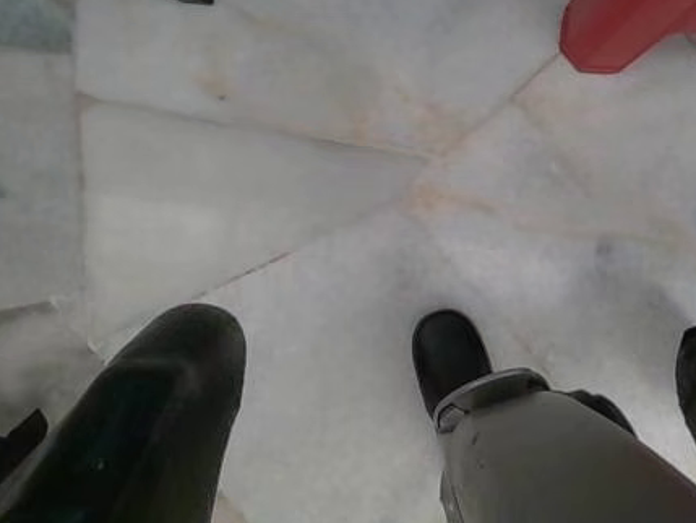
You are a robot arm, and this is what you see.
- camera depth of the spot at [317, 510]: 64 centimeters
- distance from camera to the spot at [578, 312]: 62 centimeters
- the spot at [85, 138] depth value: 65 centimeters
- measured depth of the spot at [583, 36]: 57 centimeters
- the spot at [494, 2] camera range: 62 centimeters
